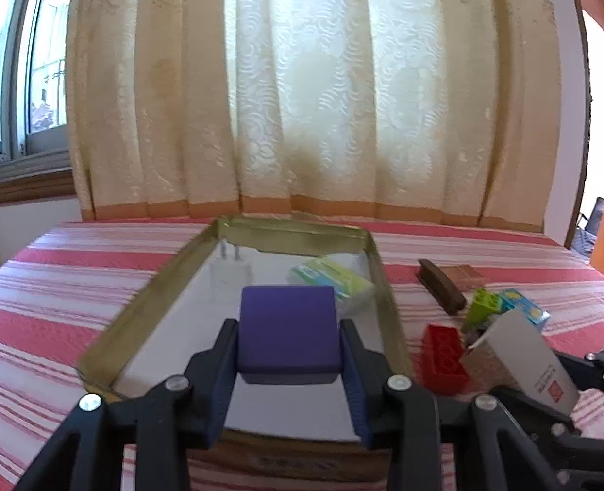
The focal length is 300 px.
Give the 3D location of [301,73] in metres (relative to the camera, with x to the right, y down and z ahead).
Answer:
(0.002, -0.297, 0.452)

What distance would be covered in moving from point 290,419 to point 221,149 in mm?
423

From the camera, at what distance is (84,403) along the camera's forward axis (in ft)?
0.187

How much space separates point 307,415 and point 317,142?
431 mm

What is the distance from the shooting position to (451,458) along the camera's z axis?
0.447 ft

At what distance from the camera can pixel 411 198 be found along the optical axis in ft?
1.790

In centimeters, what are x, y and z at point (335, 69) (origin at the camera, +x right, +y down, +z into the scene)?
(5.7, -28.6, 41.9)

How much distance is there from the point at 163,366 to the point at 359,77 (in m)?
0.470

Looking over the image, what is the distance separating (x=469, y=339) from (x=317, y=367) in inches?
7.69

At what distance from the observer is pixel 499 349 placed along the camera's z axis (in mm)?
122

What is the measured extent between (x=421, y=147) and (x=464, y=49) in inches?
9.26

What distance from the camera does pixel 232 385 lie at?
9.2cm

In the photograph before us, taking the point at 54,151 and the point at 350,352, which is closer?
the point at 350,352

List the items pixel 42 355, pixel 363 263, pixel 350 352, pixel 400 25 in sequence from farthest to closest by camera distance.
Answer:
1. pixel 400 25
2. pixel 363 263
3. pixel 42 355
4. pixel 350 352

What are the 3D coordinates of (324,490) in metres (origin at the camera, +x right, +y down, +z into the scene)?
(0.014, 0.136, 0.124)

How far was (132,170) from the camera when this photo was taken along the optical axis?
1.490ft

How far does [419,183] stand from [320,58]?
292 millimetres

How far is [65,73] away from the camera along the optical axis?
34.5cm

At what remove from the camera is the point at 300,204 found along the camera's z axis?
1.786ft

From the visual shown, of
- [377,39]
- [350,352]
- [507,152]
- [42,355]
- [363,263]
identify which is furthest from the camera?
[507,152]

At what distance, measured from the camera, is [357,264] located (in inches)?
13.94

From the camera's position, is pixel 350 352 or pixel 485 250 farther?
pixel 485 250

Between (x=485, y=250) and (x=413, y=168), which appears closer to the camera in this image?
(x=485, y=250)
